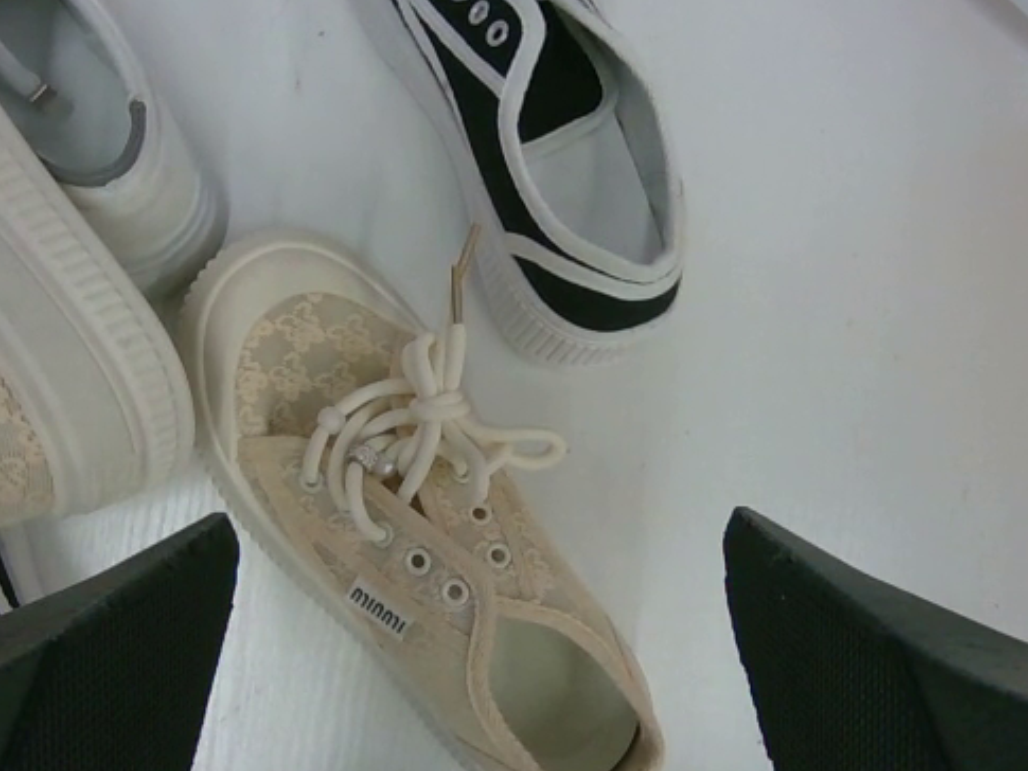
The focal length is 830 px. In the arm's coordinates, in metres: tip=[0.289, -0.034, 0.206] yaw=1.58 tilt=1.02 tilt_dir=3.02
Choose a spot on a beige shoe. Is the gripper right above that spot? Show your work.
Beige shoe: at (355, 458)
Going straight down, the gripper lands at: (397, 530)
Gap right in the image ≈ -0.014 m
Gap up in the image ≈ 0.024 m
Image right, in the arm's axes = (cos(yaw), sin(yaw)) = (cos(1.58), sin(1.58)) = (-0.009, 1.000)
Image up, in the arm's axes = (-sin(yaw), cos(yaw)) = (-1.000, -0.009)
Move = gap right × image right + gap up × image up = -0.014 × (-0.009, 1.000) + 0.024 × (-1.000, -0.009) = (-0.024, -0.014) m
Goal = tip + move = (0.289, -0.034) + (-0.024, -0.014) = (0.265, -0.048) m
Distance to move = √((-0.024)² + (-0.014)²) = 0.028 m
Lined up (within 0.02 m)? 0.028 ≥ 0.02, so no
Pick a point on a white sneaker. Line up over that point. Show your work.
White sneaker: at (43, 41)
Going straight down, the gripper lands at: (397, 530)
Gap right in the image ≈ -0.125 m
Gap up in the image ≈ 0.173 m
Image right, in the arm's axes = (cos(yaw), sin(yaw)) = (cos(1.58), sin(1.58)) = (-0.009, 1.000)
Image up, in the arm's axes = (-sin(yaw), cos(yaw)) = (-1.000, -0.009)
Move = gap right × image right + gap up × image up = -0.125 × (-0.009, 1.000) + 0.173 × (-1.000, -0.009) = (-0.172, -0.127) m
Goal = tip + move = (0.289, -0.034) + (-0.172, -0.127) = (0.117, -0.161) m
Distance to move = √((-0.172)² + (-0.127)²) = 0.214 m
Already lined up (within 0.02 m)? 0.214 ≥ 0.02, so no
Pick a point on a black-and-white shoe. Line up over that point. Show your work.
Black-and-white shoe: at (482, 13)
Going straight down, the gripper lands at: (397, 530)
Gap right in the image ≈ 0.026 m
Gap up in the image ≈ 0.175 m
Image right, in the arm's axes = (cos(yaw), sin(yaw)) = (cos(1.58), sin(1.58)) = (-0.009, 1.000)
Image up, in the arm's axes = (-sin(yaw), cos(yaw)) = (-1.000, -0.009)
Move = gap right × image right + gap up × image up = 0.026 × (-0.009, 1.000) + 0.175 × (-1.000, -0.009) = (-0.175, 0.024) m
Goal = tip + move = (0.289, -0.034) + (-0.175, 0.024) = (0.114, -0.010) m
Distance to move = √((-0.175)² + 0.024²) = 0.177 m
Already lined up (within 0.02 m)? 0.177 ≥ 0.02, so no
